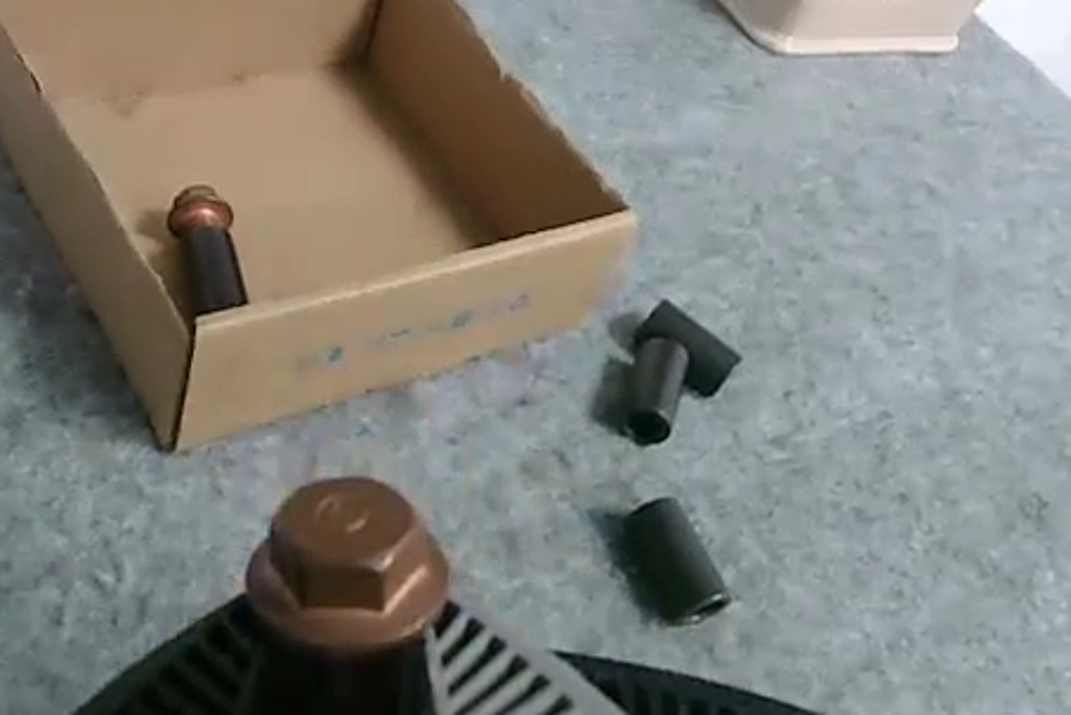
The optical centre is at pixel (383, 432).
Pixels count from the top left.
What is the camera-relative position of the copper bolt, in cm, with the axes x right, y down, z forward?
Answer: (-0.5, 1.4, 11.4)
